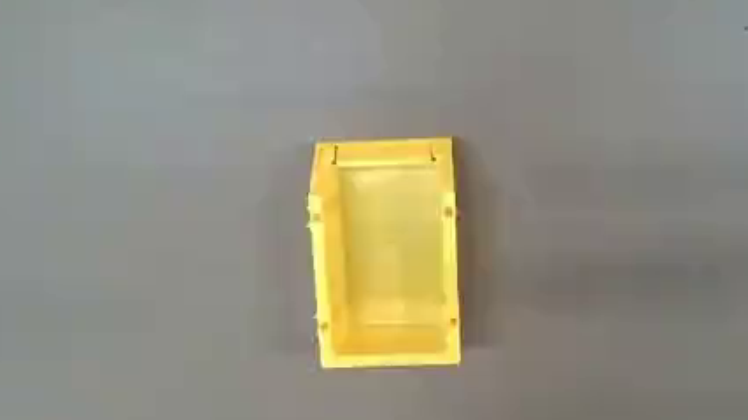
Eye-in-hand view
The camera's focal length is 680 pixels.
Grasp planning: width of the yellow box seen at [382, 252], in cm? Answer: The estimated width of the yellow box seen at [382, 252] is 11 centimeters.
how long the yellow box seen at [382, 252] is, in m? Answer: The span of the yellow box seen at [382, 252] along its longest direction is 0.19 meters.
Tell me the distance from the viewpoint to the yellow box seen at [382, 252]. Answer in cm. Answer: The depth of the yellow box seen at [382, 252] is 61 centimeters.
